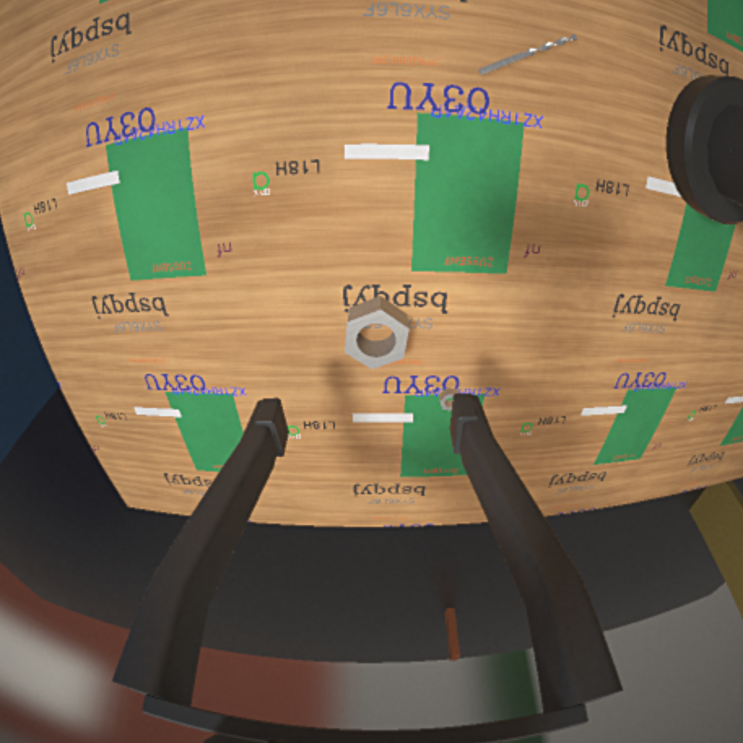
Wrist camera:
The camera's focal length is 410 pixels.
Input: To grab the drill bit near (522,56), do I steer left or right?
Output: Right.
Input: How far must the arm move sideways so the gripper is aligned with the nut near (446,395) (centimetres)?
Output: 4.5 centimetres right.
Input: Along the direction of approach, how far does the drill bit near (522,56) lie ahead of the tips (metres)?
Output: 0.074 metres.
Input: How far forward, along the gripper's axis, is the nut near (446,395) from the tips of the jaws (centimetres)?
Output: 6.4 centimetres.
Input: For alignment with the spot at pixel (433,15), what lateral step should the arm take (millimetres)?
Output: 30 millimetres right.
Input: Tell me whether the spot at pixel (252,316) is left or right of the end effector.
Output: Left.
